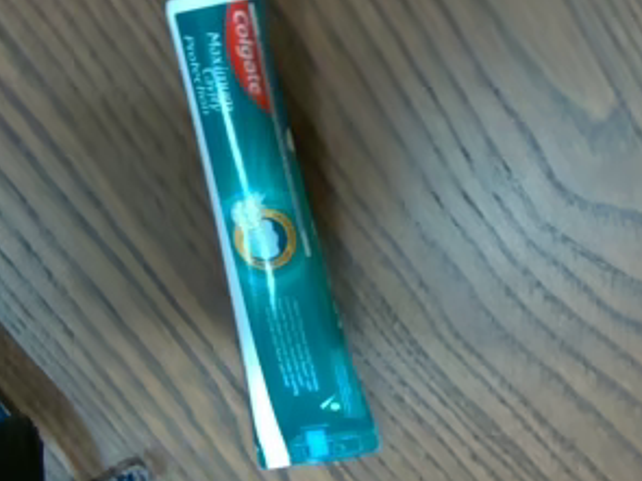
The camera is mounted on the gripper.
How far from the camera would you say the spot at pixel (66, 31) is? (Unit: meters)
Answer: 0.174
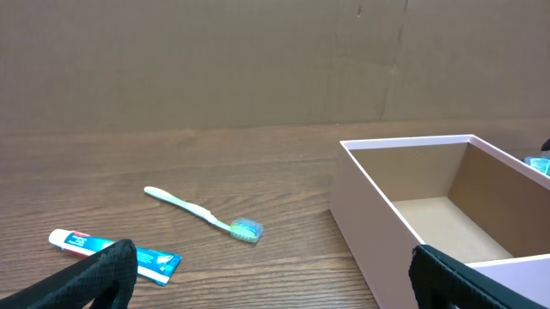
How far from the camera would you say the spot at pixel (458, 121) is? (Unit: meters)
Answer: 0.685
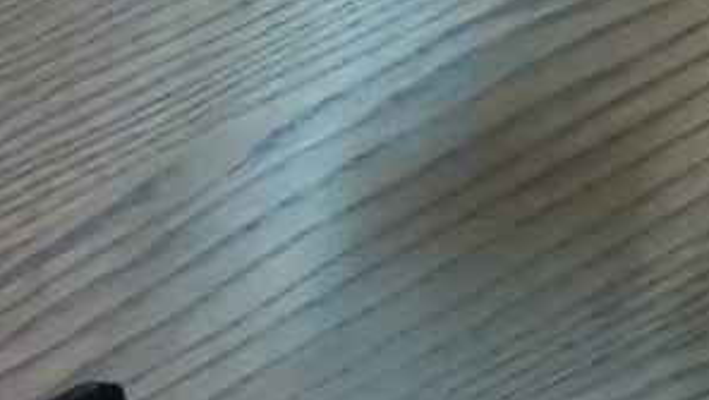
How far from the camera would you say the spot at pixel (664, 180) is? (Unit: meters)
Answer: 0.231
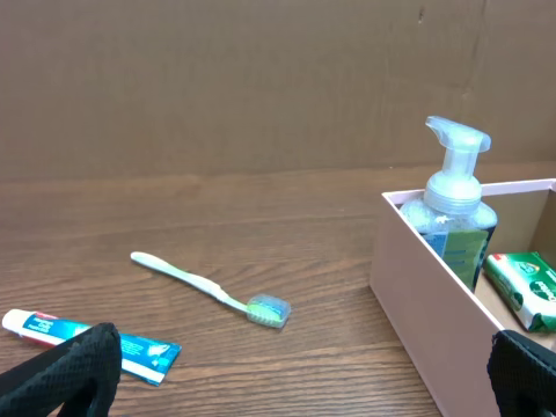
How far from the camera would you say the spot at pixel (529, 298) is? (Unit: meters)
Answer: 0.312
